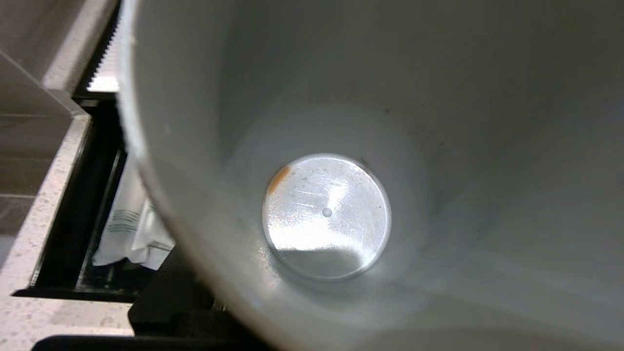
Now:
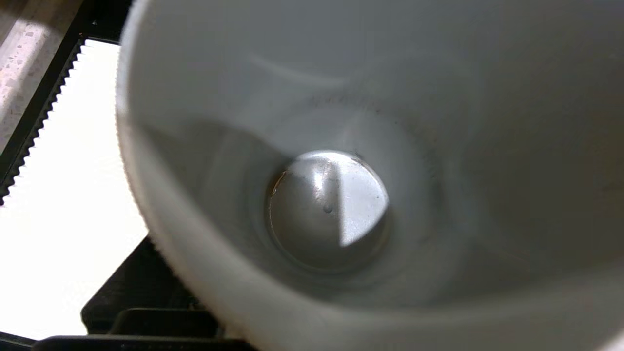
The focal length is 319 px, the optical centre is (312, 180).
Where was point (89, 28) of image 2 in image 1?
out of view
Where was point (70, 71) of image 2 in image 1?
out of view
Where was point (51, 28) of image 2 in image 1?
out of view
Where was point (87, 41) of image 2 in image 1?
out of view
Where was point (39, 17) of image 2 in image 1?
out of view
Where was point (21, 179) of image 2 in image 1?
[114, 39]
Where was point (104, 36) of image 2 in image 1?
out of view
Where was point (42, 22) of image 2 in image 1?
out of view
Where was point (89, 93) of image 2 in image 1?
out of view
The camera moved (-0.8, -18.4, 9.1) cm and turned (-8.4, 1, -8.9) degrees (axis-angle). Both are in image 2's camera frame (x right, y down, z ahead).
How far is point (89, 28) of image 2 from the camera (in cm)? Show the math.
Same point in image 1: out of view, so can't triangulate
Estimated depth: about 18.1 cm
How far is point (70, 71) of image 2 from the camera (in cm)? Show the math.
Same point in image 1: out of view, so can't triangulate
Estimated depth: about 17.3 cm
